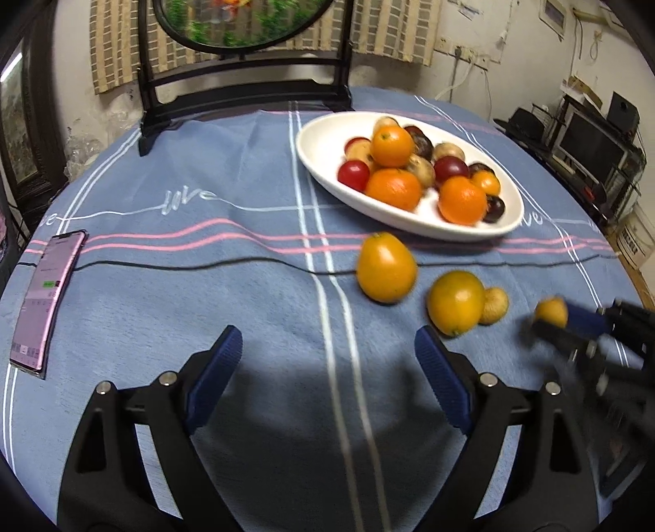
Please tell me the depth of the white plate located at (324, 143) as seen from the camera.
26.4 cm
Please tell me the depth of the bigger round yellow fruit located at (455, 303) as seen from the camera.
12.7 cm
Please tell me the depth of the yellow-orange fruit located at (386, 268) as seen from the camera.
13.8 cm
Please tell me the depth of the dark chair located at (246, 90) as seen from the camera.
33.5 cm
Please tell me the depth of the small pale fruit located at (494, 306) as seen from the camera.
13.7 cm
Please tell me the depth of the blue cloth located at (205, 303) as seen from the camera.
14.4 cm
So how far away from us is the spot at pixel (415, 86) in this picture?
88.7 cm
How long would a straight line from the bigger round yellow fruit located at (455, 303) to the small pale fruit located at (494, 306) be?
4.0 cm
